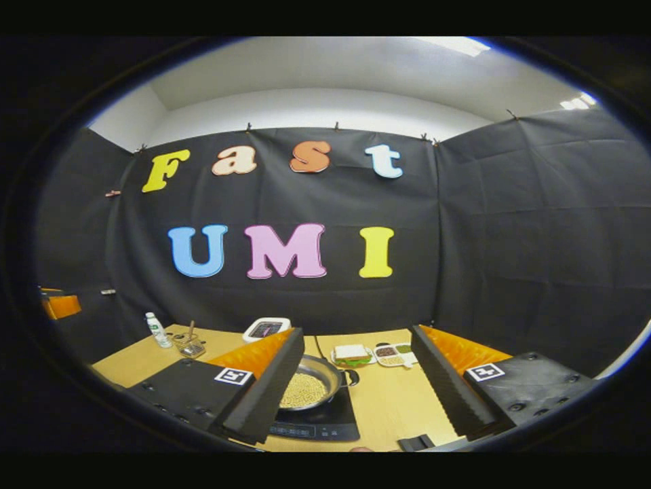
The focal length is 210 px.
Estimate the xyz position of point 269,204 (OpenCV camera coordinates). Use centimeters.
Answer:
(-25.1, -20.1, 87.0)

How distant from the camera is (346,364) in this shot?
1.735 feet

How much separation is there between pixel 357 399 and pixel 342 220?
2.479 feet

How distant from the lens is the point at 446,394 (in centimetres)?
5.5

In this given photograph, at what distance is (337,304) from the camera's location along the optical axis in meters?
0.861

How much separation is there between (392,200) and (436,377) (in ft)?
3.051

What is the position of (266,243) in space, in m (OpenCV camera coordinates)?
(-0.251, -0.008, 0.849)

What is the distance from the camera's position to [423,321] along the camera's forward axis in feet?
2.932

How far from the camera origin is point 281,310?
0.843 m

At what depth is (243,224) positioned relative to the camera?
33.80 inches

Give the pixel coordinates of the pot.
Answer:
(310, 387)

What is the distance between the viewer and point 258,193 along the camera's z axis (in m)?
0.877

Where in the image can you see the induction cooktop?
[326,424]

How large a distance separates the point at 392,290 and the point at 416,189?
0.579 m

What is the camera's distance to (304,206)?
874mm

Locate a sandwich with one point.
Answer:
(350, 353)

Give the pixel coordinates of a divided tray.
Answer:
(394, 353)

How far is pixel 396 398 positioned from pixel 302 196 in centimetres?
89.2
